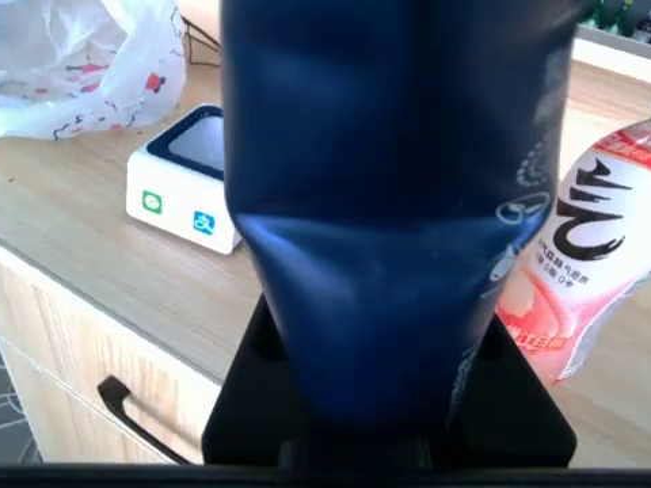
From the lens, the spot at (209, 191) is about 32.2 centimeters away.
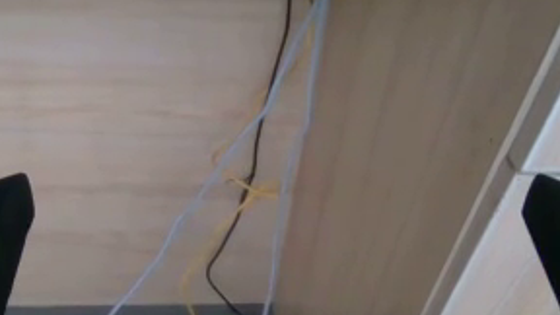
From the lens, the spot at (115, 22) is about 81.2 centimeters away.
